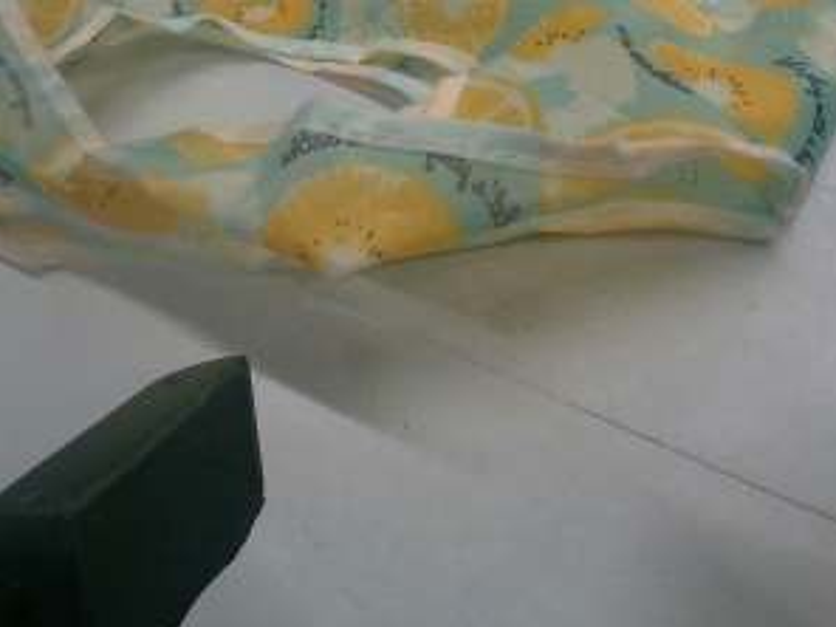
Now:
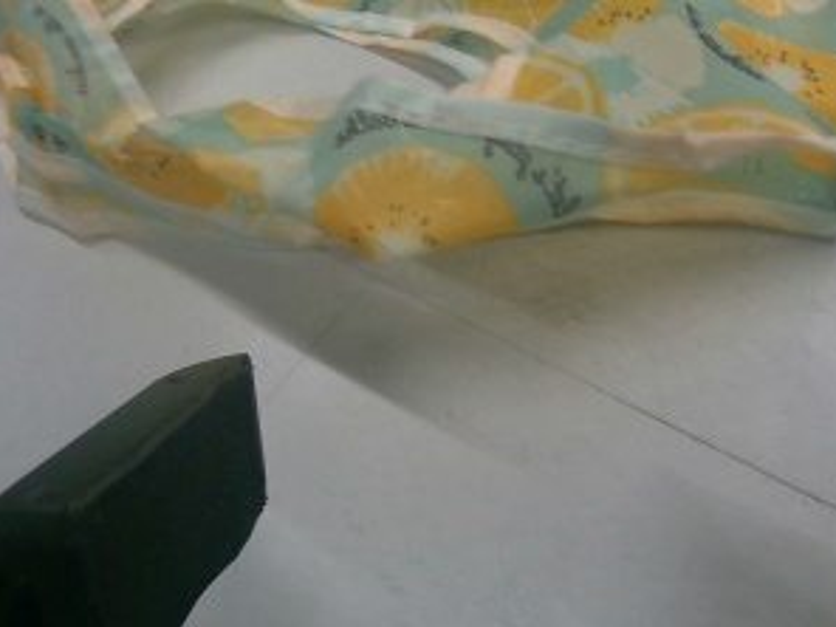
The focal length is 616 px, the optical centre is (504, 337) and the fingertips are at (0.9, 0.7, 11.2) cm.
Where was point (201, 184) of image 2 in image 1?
[151, 211]
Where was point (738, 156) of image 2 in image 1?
[671, 164]
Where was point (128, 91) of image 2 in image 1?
[75, 123]
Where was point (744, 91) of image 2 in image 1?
[674, 105]
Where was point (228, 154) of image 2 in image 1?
[176, 179]
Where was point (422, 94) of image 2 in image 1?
[365, 114]
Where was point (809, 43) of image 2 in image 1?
[736, 60]
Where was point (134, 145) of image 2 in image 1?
[80, 174]
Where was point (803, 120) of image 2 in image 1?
[731, 130]
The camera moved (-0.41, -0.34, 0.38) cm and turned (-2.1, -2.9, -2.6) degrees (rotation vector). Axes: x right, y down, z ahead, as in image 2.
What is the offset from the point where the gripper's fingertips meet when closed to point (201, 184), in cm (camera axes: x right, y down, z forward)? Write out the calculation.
In image 1: (151, 211)
Lens distortion: small
Corrected for the turn = (151, 211) rotated by (2.1, 2.9, 2.6) degrees = (195, 176)
Disparity in y = 176 - 184 = -8 px, too small to triangulate
Depth ≈ 16.4 cm
Right of the camera = (x - centre x) · depth / focal length = (201 - 504) · 16.4 / 616 = -8.1 cm
Down from the camera = (y - centre y) · depth / focal length = (184 - 337) · 16.4 / 616 = -4.1 cm
Offset = (right, down, depth) - fingertips = (-8.1, -4.1, 16.4) - (0.9, 0.7, 11.2) = (-9.0, -4.8, 5.2) cm
Between the fingers? no
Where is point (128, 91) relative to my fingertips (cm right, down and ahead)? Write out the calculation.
In image 1: (75, 123)
Lens distortion: small
Corrected for the turn = (75, 123) rotated by (2.1, 2.9, 2.6) degrees = (125, 87)
Disparity in y = 87 - 91 = -4 px, too small to triangulate
Depth ≈ 22.1 cm
Right of the camera = (x - centre x) · depth / focal length = (128 - 504) · 22.1 / 616 = -13.5 cm
Down from the camera = (y - centre y) · depth / focal length = (91 - 337) · 22.1 / 616 = -8.8 cm
Offset = (right, down, depth) - fingertips = (-13.5, -8.8, 22.1) - (0.9, 0.7, 11.2) = (-14.4, -9.5, 10.9) cm
Between the fingers? no
